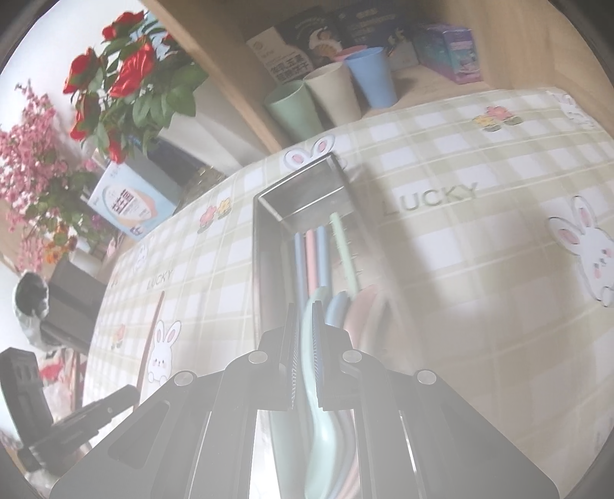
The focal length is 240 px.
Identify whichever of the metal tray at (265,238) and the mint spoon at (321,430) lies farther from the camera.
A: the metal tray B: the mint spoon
A
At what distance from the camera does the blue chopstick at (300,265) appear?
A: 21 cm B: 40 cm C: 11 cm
A
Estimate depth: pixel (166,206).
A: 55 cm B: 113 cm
A
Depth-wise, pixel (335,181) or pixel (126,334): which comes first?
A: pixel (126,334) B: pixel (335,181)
B
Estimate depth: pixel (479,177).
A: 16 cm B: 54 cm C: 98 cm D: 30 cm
A
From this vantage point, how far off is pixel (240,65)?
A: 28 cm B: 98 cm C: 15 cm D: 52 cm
A
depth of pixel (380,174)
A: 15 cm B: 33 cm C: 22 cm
C
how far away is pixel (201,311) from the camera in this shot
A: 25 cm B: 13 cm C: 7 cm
A
